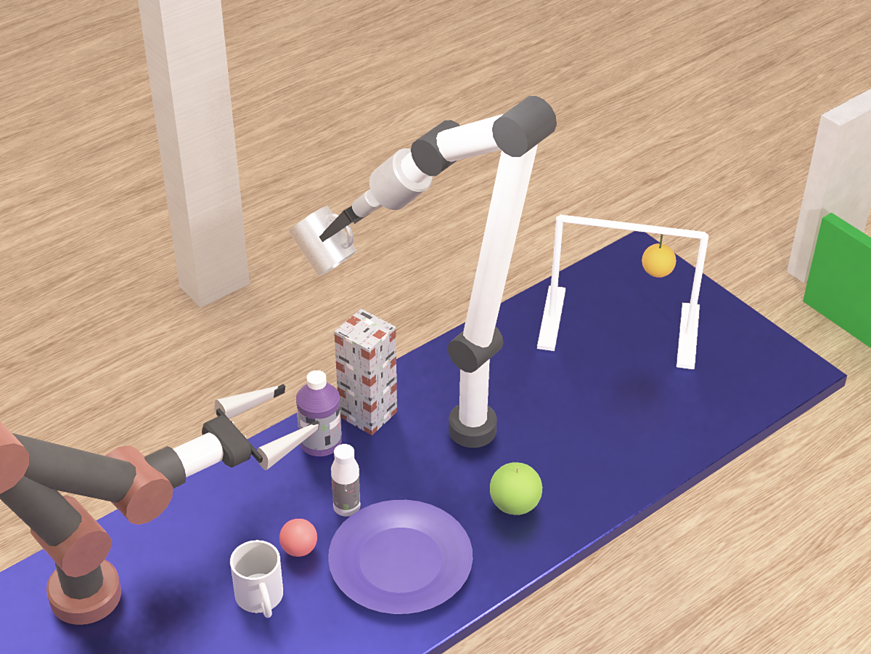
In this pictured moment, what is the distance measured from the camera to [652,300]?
8.834 feet

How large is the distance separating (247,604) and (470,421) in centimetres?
47.7

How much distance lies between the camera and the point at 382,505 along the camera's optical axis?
2.313 metres

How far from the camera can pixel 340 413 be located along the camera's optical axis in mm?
2385

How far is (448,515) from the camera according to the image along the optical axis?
229.8cm

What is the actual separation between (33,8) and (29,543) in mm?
2212

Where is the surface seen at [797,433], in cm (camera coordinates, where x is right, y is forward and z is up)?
(82.8, 340.2, -24.3)

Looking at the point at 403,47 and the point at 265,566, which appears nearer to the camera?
the point at 265,566

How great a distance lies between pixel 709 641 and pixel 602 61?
6.971 ft

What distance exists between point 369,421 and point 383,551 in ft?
0.818

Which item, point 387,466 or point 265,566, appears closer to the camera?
point 265,566

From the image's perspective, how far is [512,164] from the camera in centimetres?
200.7

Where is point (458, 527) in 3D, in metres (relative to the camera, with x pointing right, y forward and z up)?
(0.035, 2.282, -0.307)

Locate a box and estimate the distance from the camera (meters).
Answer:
(366, 370), 2.346 meters

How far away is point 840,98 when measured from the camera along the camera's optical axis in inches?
173.39

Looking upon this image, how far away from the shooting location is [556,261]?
255.1cm

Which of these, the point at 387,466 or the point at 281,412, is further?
the point at 281,412

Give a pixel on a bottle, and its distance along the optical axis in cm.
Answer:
(345,481), 226.0 cm

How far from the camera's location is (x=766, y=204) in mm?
4026
